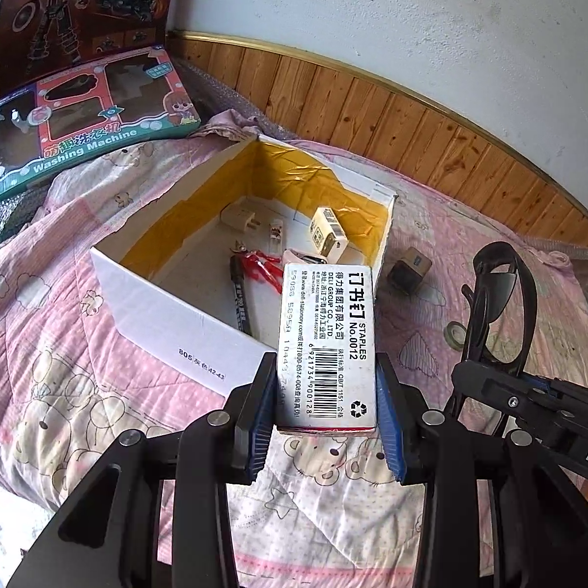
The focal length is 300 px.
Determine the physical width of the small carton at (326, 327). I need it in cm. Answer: I'd estimate 3.6 cm.
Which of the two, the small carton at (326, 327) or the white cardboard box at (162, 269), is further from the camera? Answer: Probably the white cardboard box.
